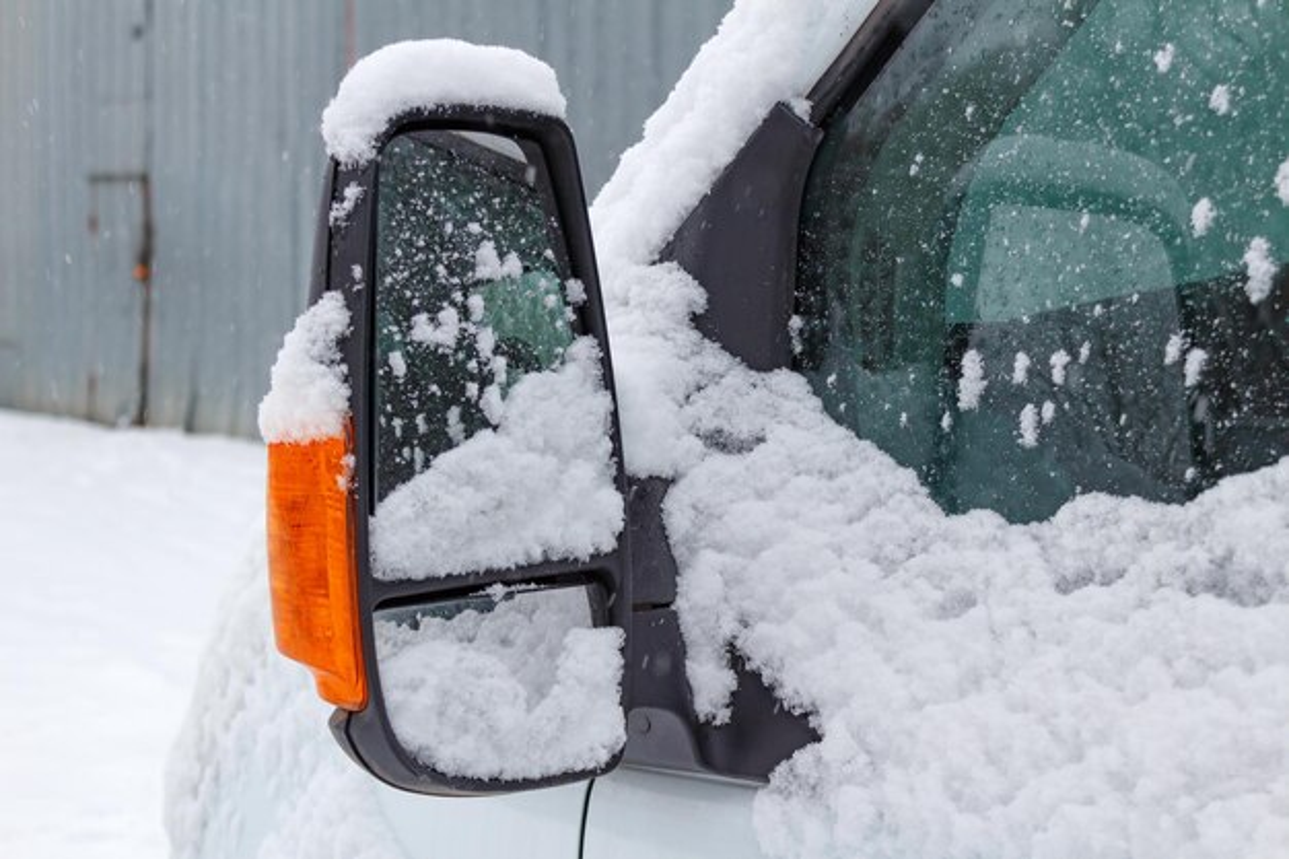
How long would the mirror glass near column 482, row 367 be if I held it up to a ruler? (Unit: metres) 0.27 metres
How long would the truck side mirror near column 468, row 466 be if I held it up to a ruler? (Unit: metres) 0.42 metres
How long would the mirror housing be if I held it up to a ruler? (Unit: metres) 0.41 metres
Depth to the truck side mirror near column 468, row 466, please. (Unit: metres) 1.34 metres
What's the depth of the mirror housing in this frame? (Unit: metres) 1.28 metres
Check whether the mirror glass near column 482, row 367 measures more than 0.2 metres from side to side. nope
